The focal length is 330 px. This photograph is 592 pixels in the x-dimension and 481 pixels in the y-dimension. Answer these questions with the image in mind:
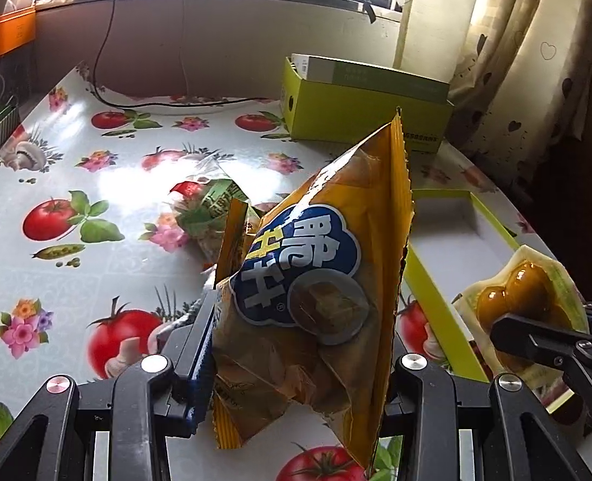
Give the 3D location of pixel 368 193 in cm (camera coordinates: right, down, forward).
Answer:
(2.1, -1.3, 9.2)

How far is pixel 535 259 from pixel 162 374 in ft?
0.526

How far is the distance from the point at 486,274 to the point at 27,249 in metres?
0.486

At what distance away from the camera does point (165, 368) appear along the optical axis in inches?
2.99

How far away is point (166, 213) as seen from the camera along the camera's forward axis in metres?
0.324

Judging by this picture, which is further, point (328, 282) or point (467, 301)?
point (467, 301)

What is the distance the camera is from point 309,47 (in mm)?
659

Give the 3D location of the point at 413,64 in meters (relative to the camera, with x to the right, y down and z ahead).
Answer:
(0.251, -0.362, 0.596)

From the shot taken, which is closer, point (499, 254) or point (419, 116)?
point (499, 254)

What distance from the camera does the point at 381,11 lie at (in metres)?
0.627

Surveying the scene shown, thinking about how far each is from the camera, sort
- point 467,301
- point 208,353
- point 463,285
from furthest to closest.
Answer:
point 463,285, point 467,301, point 208,353

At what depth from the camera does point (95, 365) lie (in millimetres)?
196

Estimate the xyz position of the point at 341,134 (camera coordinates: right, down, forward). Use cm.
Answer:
(7.3, -16.5, 50.2)

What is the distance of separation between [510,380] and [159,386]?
90 mm

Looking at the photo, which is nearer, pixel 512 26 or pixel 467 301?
pixel 467 301

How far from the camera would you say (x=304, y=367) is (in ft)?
0.269

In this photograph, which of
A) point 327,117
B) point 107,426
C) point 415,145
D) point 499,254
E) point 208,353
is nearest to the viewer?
point 107,426

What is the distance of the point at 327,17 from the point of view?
2.028ft

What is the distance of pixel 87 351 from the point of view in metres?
0.201

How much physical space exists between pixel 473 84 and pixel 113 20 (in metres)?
0.823

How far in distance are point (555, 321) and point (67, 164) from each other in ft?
1.664

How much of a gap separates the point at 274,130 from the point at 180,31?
0.340 m

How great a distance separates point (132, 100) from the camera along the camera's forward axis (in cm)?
53.1
